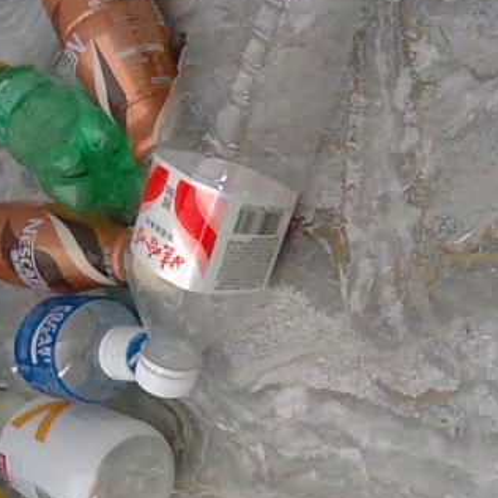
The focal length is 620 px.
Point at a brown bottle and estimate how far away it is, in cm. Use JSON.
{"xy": [101, 7], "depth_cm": 32.2}
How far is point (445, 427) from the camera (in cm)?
26.1
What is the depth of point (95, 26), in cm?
32.1
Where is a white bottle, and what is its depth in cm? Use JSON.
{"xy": [265, 57], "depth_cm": 27.7}
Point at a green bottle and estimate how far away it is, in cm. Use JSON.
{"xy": [48, 125], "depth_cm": 35.4}
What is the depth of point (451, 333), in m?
0.258
